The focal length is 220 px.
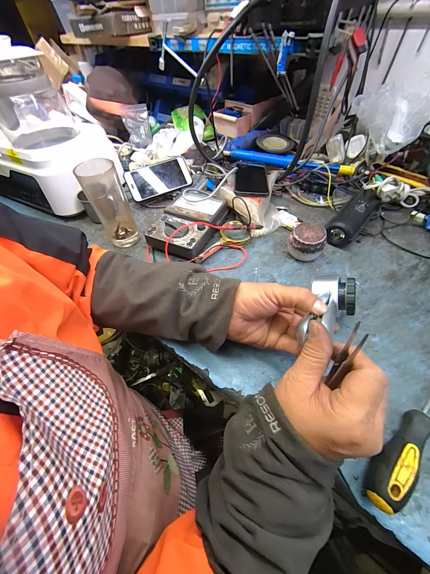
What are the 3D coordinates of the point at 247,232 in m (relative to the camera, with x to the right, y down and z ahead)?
(0.070, -0.115, 0.463)

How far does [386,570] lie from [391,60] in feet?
4.60

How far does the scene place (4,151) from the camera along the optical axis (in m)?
0.47

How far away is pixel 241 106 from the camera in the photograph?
65.8 cm

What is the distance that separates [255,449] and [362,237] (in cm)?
45.2

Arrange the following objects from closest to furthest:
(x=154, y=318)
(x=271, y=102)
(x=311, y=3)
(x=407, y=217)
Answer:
(x=154, y=318), (x=311, y=3), (x=407, y=217), (x=271, y=102)

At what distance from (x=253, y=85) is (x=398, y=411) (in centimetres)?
89.6

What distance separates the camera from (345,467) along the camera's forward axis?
233 mm

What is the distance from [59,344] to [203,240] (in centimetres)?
29.5

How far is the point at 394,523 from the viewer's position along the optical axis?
0.678 ft

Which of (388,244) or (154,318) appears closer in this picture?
(154,318)

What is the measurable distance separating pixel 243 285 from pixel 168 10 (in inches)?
32.72

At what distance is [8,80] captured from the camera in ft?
1.29

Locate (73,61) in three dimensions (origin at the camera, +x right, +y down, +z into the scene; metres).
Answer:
(-0.665, -1.059, 1.019)

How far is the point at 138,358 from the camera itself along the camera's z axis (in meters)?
1.15

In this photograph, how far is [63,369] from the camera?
7.63 inches

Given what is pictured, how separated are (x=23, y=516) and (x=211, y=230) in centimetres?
43.8

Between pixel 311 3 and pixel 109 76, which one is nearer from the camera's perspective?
pixel 311 3

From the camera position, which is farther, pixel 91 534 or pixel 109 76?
pixel 109 76

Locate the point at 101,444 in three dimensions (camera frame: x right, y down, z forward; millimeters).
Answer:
(-92, 128, 177)

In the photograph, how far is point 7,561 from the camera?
0.10m

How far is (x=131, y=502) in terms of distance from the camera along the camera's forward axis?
0.24 meters

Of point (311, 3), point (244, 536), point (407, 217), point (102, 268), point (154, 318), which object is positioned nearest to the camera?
point (244, 536)
